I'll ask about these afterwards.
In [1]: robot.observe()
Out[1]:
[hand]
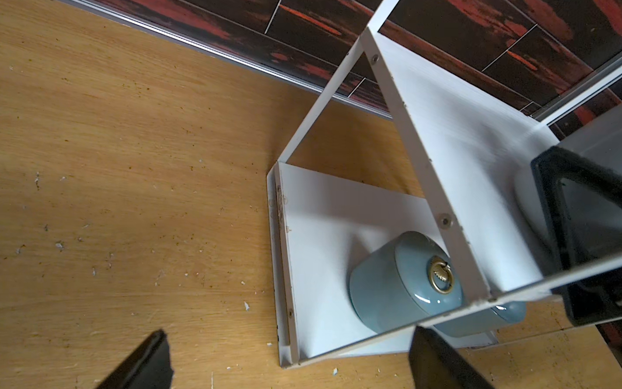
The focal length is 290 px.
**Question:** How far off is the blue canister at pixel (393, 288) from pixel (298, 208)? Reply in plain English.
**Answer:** That's roughly 4.8in.

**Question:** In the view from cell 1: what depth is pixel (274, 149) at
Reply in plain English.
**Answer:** Depth: 16.2in.

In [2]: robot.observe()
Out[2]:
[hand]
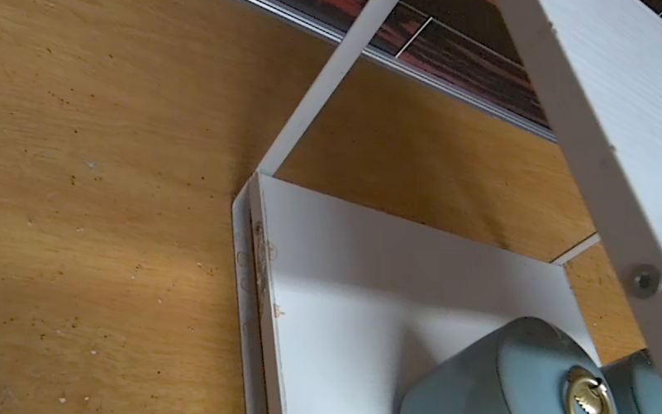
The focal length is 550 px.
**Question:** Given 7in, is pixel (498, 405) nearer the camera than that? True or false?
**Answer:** false

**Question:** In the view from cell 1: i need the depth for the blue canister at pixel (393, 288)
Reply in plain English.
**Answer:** Close to 10.2in.

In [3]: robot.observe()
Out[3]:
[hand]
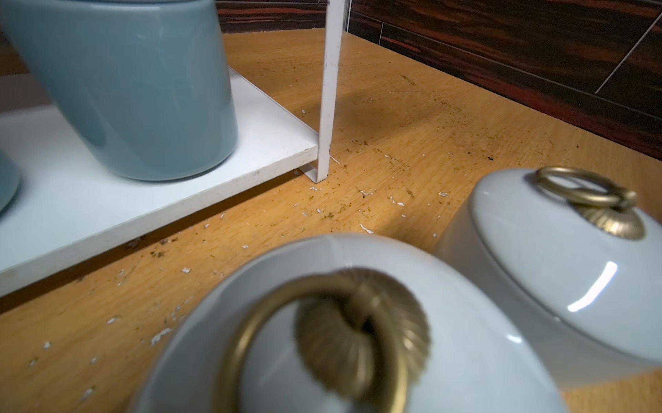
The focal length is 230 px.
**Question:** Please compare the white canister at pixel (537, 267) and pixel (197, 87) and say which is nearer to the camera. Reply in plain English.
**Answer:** Closer: the white canister at pixel (537, 267)

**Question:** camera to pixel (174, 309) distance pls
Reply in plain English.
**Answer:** I'd say 4.7in.

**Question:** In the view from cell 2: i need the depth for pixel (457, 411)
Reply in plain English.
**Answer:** Roughly 9.6in from the viewpoint.

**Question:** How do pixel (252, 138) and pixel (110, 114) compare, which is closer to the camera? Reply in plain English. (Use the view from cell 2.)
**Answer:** Should be pixel (110, 114).

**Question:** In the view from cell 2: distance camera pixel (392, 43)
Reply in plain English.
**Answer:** That's 23.5in.

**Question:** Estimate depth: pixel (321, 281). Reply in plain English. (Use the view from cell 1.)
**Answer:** Approximately 11.8in.

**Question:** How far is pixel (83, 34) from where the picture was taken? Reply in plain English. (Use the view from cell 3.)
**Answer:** Estimated at 3.0in.

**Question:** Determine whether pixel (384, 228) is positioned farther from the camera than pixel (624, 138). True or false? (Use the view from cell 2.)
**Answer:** true

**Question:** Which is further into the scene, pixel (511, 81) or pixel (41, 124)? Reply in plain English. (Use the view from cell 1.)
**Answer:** Probably pixel (511, 81).

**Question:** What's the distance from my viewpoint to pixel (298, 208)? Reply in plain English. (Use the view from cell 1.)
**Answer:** Pixel (298, 208) sits about 13.0in away.

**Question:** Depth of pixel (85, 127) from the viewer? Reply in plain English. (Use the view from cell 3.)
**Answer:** It's about 4.0in away.

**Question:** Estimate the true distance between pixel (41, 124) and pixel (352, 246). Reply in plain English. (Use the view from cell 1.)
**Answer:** About 13.3in, straight-line.

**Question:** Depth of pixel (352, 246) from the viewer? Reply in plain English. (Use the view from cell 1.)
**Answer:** Approximately 13.6in.

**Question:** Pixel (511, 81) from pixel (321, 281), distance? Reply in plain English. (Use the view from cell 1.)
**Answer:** That's roughly 25.1in.

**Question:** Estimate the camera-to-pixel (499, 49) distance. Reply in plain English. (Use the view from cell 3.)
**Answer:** 17.4in or so.

